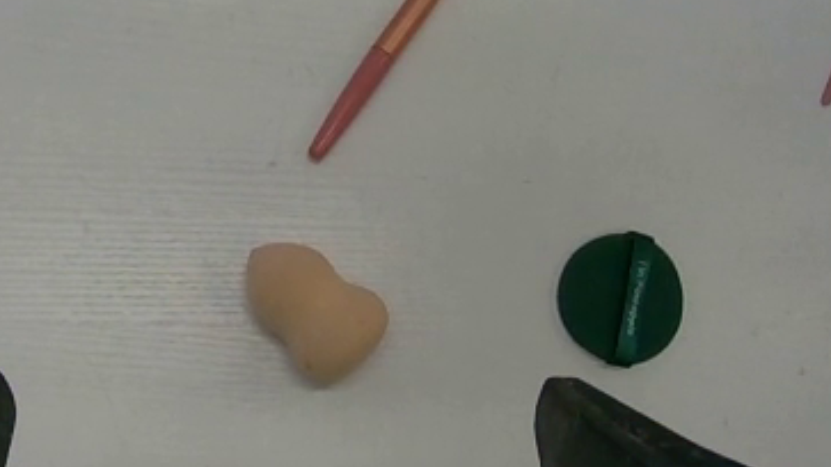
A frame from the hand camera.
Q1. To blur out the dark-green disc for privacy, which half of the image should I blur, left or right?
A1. right

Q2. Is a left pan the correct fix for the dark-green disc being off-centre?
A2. no

